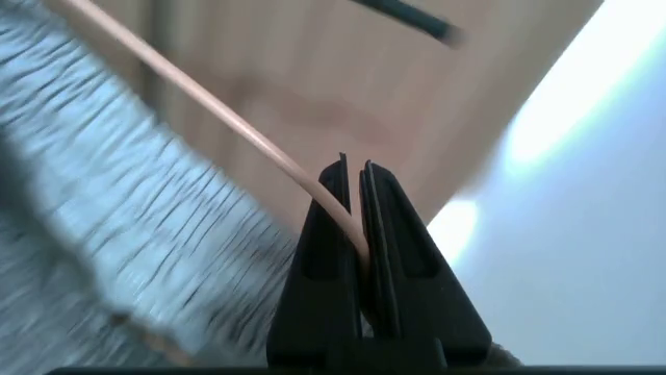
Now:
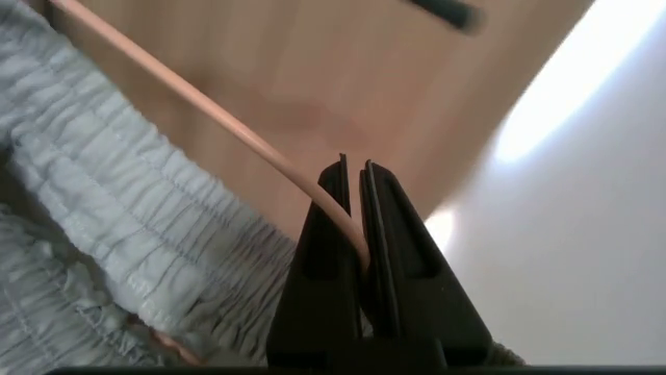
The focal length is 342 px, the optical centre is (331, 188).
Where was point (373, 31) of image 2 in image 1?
[391, 39]
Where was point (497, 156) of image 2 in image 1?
[508, 155]
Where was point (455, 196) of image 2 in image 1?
[468, 190]
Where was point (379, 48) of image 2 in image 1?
[397, 54]
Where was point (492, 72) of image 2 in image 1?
[502, 75]
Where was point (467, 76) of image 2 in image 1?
[478, 79]
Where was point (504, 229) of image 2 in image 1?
[513, 224]
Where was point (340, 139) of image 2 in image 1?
[363, 135]
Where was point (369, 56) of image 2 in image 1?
[388, 61]
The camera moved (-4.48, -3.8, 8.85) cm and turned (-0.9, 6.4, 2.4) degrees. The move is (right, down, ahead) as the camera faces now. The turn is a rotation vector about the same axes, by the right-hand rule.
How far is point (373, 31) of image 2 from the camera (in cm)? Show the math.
Same point in image 1: (391, 39)
Lens distortion: small
Corrected for the turn = (391, 39) rotated by (0.9, -6.4, -2.4) degrees = (346, 33)
Shift in x = 346 − 373 = -27 px
Pixels from centre = 346 − 331 = 15 px
Depth = (focal length × move right − pixels from centre × move ahead) / shift = (342 × (-4.48) − 15 × 8.85) / (-27) = (-1532.16 − 132.75) / (-27) = -1664.91 / (-27) = 61.7 cm
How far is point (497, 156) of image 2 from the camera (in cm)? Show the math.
Same point in image 1: (508, 155)
Lens distortion: small
Corrected for the turn = (508, 155) rotated by (0.9, -6.4, -2.4) degrees = (461, 145)
Shift in x = 461 − 497 = -36 px
Pixels from centre = 461 − 331 = 130 px
Depth = (focal length × move right − pixels from centre × move ahead) / shift = (342 × (-4.48) − 130 × 8.85) / (-36) = (-1532.16 − 1150.5) / (-36) = -2682.66 / (-36) = 74.5 cm
